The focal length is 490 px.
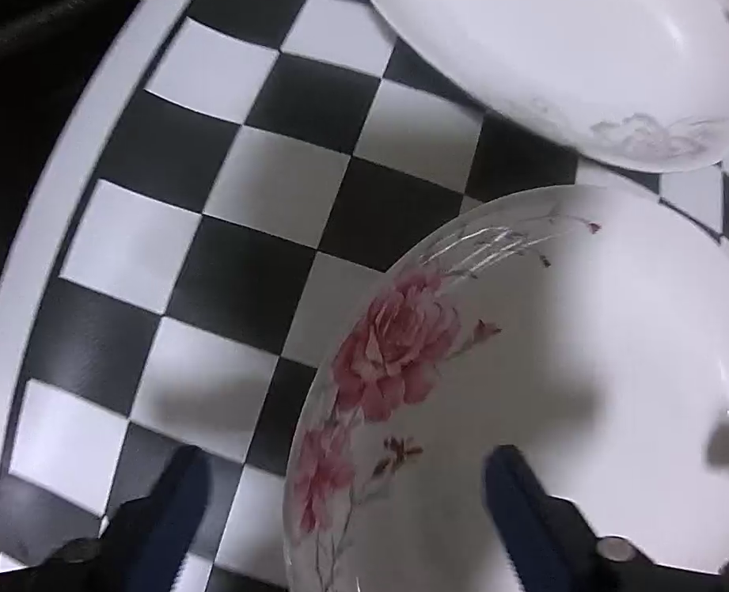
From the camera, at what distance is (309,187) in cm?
12.8

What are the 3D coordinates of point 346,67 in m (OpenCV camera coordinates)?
(-0.005, -0.069, 0.135)

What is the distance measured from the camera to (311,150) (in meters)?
0.13

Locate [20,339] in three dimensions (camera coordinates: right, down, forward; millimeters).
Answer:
(-96, 10, 110)

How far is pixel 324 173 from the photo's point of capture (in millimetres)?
129

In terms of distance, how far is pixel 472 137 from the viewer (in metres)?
0.14

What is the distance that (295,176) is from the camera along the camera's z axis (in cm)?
12.8

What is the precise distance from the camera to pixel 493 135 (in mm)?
137

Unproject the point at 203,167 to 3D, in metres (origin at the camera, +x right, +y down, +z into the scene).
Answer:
(-0.044, -0.036, 0.125)

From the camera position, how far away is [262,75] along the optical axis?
13.1 centimetres

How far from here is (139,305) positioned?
117 mm

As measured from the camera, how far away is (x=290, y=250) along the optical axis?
0.12 metres
